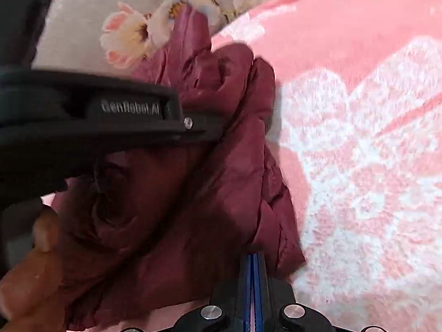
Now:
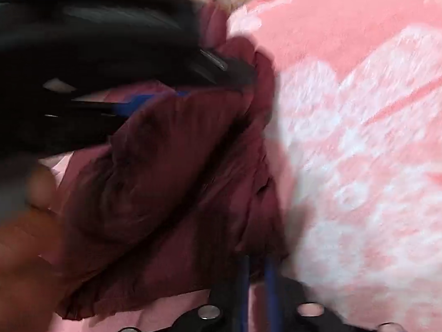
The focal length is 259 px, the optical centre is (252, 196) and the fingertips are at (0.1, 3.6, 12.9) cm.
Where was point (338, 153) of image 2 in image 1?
[352, 162]
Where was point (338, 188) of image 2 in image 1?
[354, 197]
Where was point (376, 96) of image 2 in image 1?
[387, 107]
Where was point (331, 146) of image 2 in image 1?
[344, 156]
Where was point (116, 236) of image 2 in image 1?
[107, 246]
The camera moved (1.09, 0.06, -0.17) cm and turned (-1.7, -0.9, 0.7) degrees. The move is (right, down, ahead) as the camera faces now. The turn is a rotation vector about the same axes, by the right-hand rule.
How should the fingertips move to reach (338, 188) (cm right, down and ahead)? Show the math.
Same point in image 1: (354, 197)
Lens distortion: too large to triangulate
Estimated depth ≈ 13.2 cm
Right of the camera ≈ 4.6 cm
Down from the camera ≈ -0.4 cm
Offset = (right, down, depth) − fingertips = (4.6, -0.4, 13.2) − (0.1, 3.6, 12.9) = (4.5, -4.0, 0.3) cm
Would the fingertips close on that exact spot? no
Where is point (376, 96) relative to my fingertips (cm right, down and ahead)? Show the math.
Same point in image 1: (387, 107)
Lens distortion: too large to triangulate
Estimated depth ≈ 15.3 cm
Right of the camera ≈ 8.4 cm
Down from the camera ≈ -6.8 cm
Offset = (right, down, depth) − fingertips = (8.4, -6.8, 15.3) − (0.1, 3.6, 12.9) = (8.3, -10.4, 2.4) cm
Would the fingertips close on that exact spot? no
